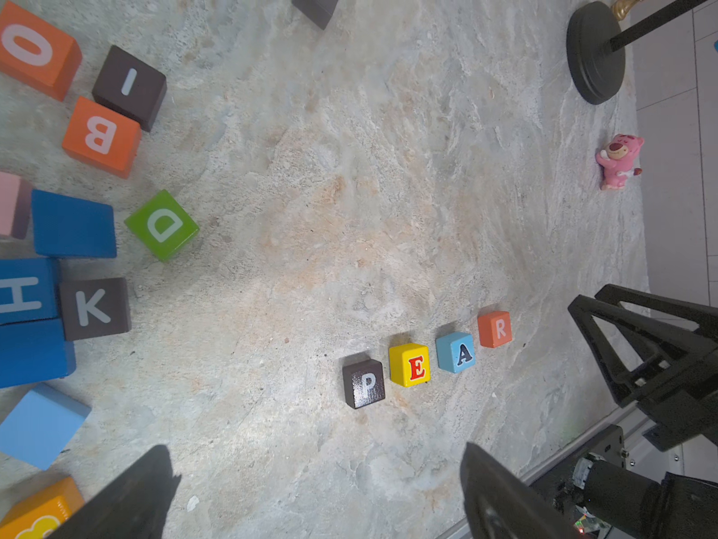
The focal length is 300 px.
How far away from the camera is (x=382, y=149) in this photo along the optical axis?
0.27m

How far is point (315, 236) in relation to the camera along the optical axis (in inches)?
9.15

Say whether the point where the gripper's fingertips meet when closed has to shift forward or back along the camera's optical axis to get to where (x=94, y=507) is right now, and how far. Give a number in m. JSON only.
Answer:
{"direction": "back", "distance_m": 0.034}

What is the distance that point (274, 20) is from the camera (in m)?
0.22

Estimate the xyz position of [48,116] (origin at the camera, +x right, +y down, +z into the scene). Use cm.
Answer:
(-17.1, -7.9, 14.7)

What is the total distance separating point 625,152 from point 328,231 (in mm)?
438

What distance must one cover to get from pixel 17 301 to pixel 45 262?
2.1 centimetres

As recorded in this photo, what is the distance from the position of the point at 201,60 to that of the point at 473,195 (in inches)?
10.50

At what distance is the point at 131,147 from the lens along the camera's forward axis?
0.16 m

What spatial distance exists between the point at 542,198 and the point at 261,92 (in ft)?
1.13

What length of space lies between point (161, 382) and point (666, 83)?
812mm

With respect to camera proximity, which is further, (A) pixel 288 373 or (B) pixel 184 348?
(A) pixel 288 373

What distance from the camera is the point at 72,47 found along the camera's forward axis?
5.75 inches

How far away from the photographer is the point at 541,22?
40.3cm

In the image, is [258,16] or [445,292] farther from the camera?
[445,292]

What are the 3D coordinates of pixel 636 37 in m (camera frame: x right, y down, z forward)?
(0.331, -0.263, 0.430)

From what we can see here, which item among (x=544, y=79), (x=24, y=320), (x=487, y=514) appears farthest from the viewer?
(x=544, y=79)

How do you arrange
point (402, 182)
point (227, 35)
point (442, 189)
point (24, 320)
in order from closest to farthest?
point (24, 320)
point (227, 35)
point (402, 182)
point (442, 189)

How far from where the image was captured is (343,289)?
0.803 ft

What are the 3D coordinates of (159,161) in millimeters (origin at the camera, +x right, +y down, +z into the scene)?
(-125, -63, 176)

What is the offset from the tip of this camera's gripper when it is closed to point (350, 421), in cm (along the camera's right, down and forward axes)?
(0.4, 6.3, 15.3)

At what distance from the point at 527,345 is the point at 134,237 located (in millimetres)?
402

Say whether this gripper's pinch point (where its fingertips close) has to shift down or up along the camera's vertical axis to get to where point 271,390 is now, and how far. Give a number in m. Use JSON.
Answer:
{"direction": "down", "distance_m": 0.028}

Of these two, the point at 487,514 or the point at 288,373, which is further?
the point at 288,373

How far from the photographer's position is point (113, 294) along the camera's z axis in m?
0.15

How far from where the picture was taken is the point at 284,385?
0.21 m

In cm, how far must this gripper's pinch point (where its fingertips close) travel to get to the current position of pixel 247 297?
13.4
